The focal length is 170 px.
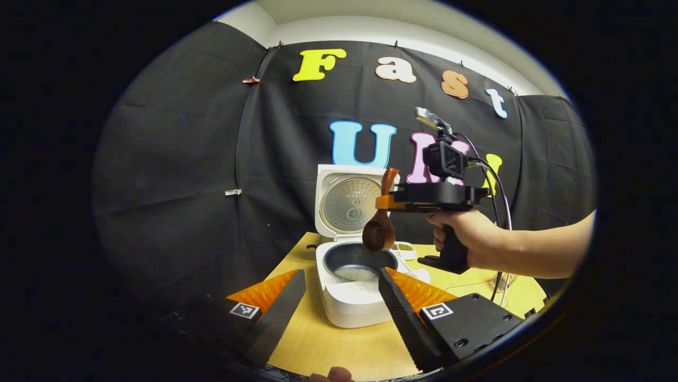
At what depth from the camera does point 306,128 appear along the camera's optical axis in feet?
2.571

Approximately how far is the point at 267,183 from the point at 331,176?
1.845ft

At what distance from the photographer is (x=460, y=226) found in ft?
0.612

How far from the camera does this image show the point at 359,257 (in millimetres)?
509

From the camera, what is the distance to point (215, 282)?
62.2 cm

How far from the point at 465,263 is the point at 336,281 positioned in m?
0.280

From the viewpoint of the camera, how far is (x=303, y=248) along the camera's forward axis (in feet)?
2.314

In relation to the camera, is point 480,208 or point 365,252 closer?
point 365,252

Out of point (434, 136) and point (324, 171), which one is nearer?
point (324, 171)

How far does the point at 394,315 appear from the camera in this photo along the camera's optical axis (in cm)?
8.6

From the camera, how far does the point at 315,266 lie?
58.0 centimetres

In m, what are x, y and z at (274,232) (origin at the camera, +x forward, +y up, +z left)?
(0.920, -0.249, 0.384)

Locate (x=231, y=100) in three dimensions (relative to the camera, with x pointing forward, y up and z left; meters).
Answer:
(0.616, 0.555, 0.564)

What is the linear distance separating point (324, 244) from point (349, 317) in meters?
0.259

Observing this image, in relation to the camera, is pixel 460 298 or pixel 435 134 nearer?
pixel 460 298

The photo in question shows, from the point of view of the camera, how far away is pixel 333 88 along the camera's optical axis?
71.9cm

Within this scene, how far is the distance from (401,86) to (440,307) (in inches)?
39.11

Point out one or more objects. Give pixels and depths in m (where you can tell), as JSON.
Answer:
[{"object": "white rice cooker", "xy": [354, 297], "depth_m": 0.262}, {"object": "brown wooden spoon", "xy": [379, 231]}, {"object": "cable", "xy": [502, 190]}]
